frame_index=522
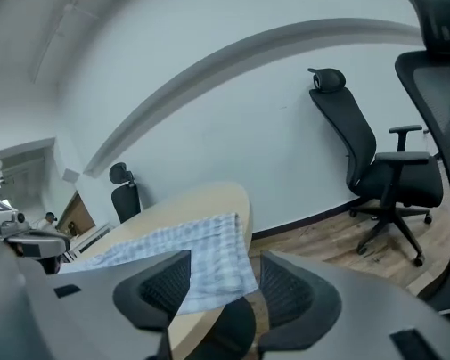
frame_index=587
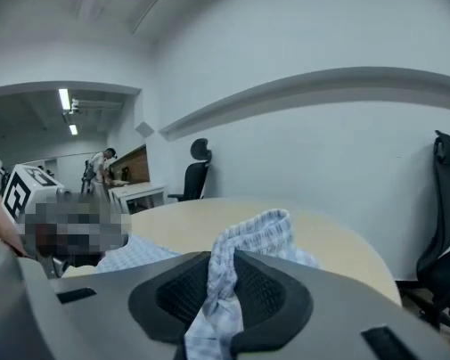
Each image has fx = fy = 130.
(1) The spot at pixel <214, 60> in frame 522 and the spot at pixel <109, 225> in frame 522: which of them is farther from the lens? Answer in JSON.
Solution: {"estimate": "spot at pixel <109, 225> in frame 522"}
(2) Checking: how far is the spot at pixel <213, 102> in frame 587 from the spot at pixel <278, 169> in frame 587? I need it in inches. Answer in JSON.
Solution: {"estimate_in": 29.5}
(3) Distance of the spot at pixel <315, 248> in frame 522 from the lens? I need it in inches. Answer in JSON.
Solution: {"estimate_in": 32.3}
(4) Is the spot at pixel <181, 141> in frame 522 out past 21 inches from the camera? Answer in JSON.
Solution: {"estimate": true}
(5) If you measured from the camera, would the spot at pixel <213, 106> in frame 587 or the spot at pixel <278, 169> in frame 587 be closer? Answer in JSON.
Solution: {"estimate": "spot at pixel <278, 169> in frame 587"}
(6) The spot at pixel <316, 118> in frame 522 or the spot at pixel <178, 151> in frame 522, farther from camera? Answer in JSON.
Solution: {"estimate": "spot at pixel <178, 151> in frame 522"}
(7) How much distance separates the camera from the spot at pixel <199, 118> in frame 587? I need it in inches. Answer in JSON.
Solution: {"estimate_in": 52.6}
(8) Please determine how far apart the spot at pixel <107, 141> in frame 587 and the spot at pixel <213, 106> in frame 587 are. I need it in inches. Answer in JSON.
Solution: {"estimate_in": 236.8}
